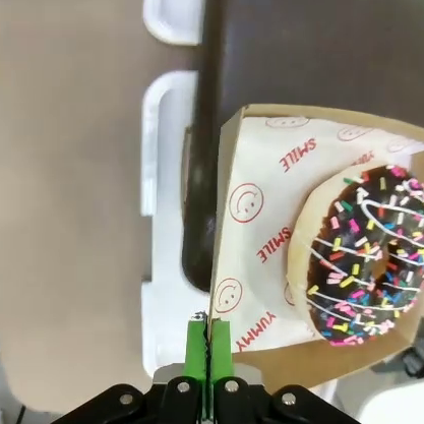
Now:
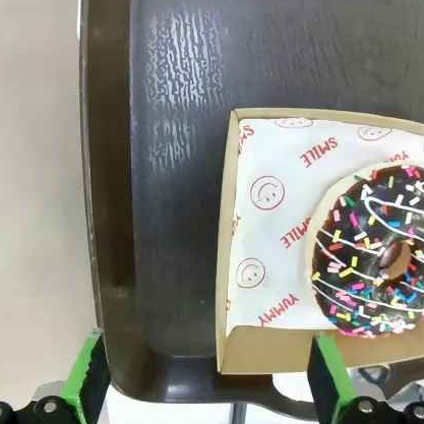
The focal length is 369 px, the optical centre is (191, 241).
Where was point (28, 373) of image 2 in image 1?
[67, 320]
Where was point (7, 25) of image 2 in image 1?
[75, 3]
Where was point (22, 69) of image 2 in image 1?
[88, 42]
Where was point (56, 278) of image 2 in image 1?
[105, 226]
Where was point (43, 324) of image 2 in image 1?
[87, 271]
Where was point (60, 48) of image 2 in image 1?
[124, 27]
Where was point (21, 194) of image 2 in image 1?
[80, 150]
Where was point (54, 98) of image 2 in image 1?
[116, 69]
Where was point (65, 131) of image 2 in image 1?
[125, 98]
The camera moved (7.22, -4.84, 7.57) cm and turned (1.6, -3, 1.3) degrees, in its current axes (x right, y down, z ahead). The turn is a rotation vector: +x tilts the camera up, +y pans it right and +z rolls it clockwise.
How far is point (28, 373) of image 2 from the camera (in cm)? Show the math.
Match in image 1: (67, 320)
Lens distortion: too large to triangulate
Depth by eye ~ 47.5 cm
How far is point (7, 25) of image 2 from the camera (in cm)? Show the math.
Match in image 1: (75, 3)
Lens distortion: too large to triangulate
Depth by eye ~ 32.9 cm
